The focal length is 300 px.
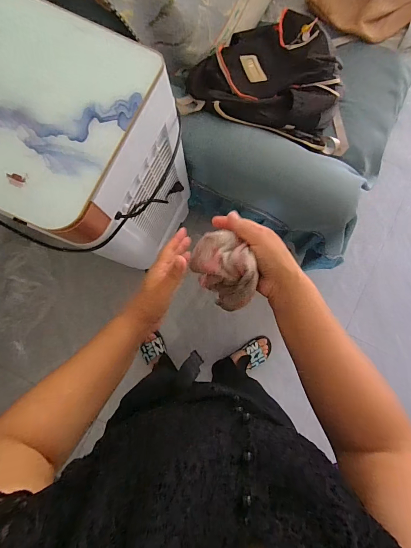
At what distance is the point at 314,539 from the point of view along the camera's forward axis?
0.651 feet

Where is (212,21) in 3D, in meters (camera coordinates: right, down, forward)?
(0.018, -0.685, 0.782)

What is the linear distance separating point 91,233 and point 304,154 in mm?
597

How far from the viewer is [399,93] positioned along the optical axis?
0.940 m

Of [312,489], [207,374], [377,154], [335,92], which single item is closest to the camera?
[312,489]

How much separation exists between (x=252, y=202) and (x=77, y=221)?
0.637 metres

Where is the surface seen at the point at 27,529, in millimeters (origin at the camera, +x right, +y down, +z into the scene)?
(-95, 136, 169)

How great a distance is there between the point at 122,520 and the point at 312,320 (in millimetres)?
264

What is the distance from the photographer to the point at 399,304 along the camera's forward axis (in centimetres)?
137.7

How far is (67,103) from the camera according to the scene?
454 millimetres

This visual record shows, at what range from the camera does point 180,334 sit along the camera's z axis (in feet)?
4.453

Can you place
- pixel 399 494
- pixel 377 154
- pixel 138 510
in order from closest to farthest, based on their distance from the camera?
pixel 138 510 < pixel 399 494 < pixel 377 154

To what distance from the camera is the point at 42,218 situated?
0.458 meters

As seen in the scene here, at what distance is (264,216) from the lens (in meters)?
0.977

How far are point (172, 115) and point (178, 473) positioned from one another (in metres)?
0.575

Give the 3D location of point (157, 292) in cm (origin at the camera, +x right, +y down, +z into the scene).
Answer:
(-6.2, 2.3, 39.5)

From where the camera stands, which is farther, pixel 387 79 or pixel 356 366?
pixel 387 79

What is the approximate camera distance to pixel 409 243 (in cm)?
138.9

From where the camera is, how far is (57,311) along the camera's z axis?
1.379m

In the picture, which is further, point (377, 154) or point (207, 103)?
point (377, 154)

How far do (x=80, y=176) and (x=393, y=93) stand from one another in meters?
1.028

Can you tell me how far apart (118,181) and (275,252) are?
0.983 ft
